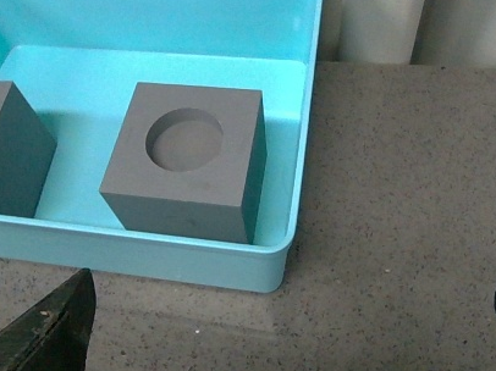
How far does the arm still need to advance before the fingertips are even with the blue box located at (76, 27)? Give it in centimetres.
38.6

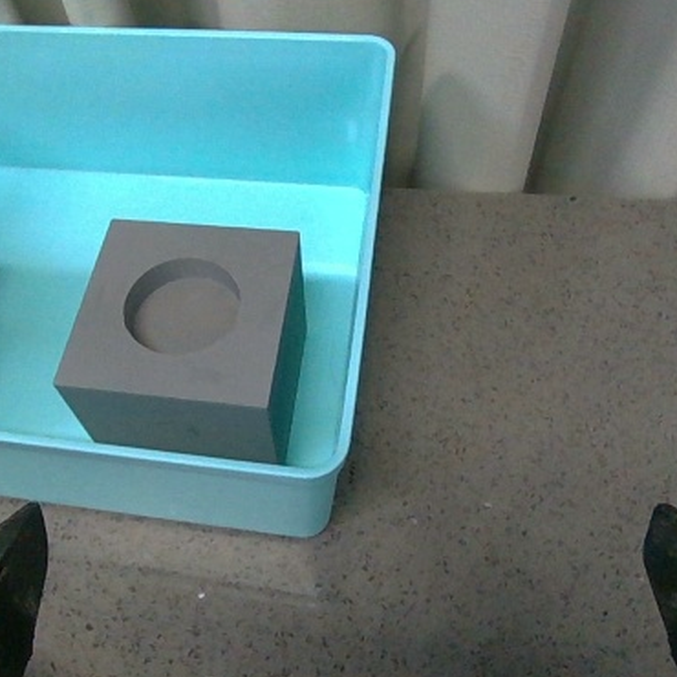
How far does the arm still need to advance before the fingertips are even with the box located at (21, 139)? Give it in centimetres.
38.6

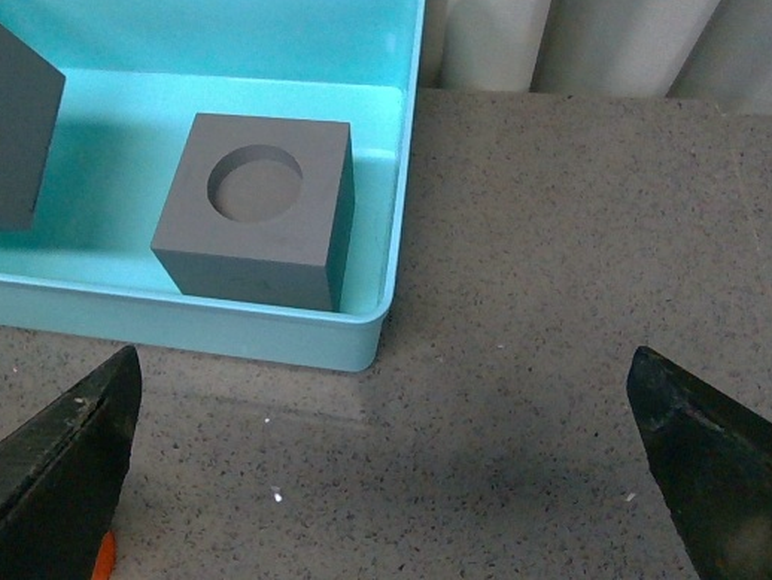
How far does the arm still need to advance before the fingertips are even with the blue box located at (155, 39)? Give it in centimetres.
37.5

